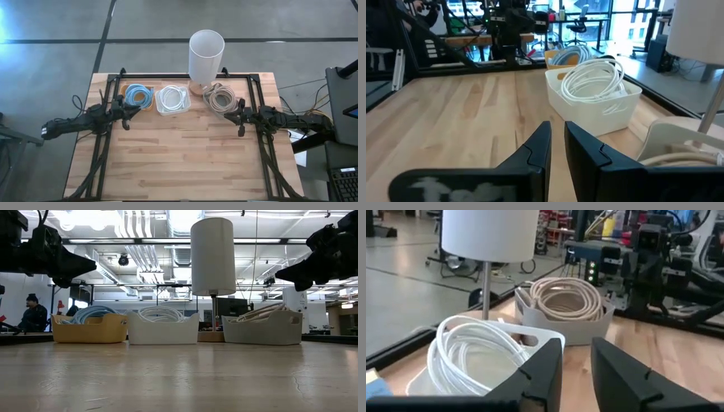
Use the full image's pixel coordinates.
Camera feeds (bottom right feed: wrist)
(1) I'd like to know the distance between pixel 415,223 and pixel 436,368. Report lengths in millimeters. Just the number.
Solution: 5754
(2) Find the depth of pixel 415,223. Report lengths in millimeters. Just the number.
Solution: 5170
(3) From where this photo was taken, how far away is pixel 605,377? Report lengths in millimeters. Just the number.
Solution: 84
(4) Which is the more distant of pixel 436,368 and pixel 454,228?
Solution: pixel 454,228
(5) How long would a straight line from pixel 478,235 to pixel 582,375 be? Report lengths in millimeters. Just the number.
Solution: 253
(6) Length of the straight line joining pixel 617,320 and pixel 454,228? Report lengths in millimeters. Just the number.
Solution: 345
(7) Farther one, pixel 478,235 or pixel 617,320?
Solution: pixel 617,320
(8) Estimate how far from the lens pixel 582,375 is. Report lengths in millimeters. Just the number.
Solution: 364
